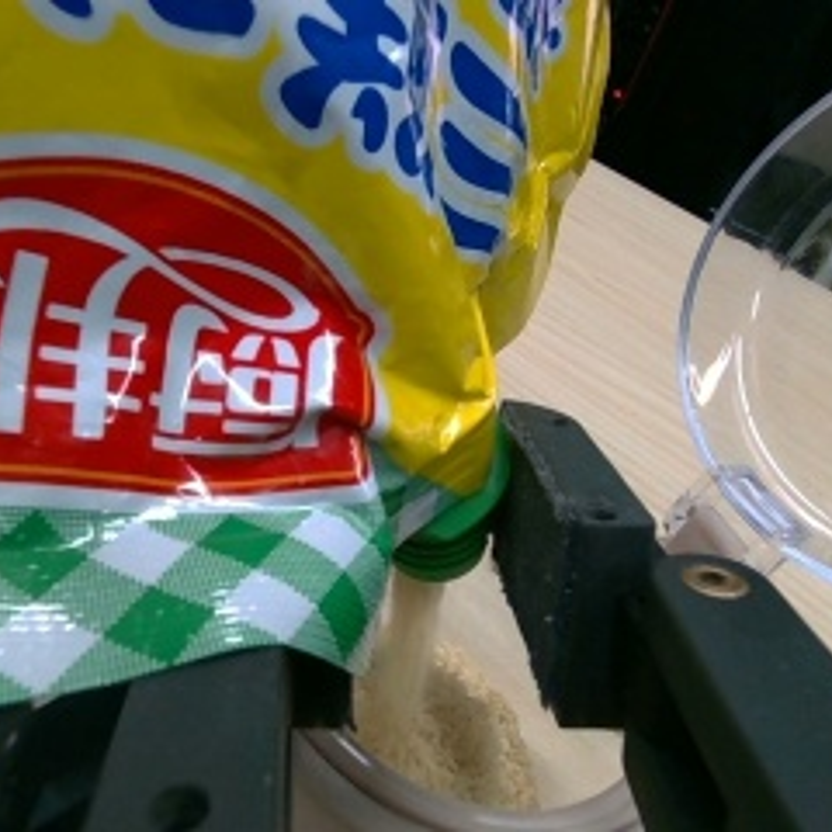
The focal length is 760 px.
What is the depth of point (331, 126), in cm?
6.8
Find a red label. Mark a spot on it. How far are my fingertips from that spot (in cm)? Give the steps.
Where the fingertips would meet: pixel (422, 459), depth ≈ 11.2 cm
Red label: pixel (112, 338), depth ≈ 6.6 cm
Forward = object depth - fingertip depth = 6.6 - 11.2 = -4.6 cm
Right of the fingertips ≈ -3.1 cm
Down from the fingertips ≈ -1.3 cm
Straight-line distance = √(forward² + right² + down²) = √((-4.6)² + (-3.1)² + (-1.3)²) = 5.7 cm
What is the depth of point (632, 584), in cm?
7.7
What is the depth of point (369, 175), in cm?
7.1
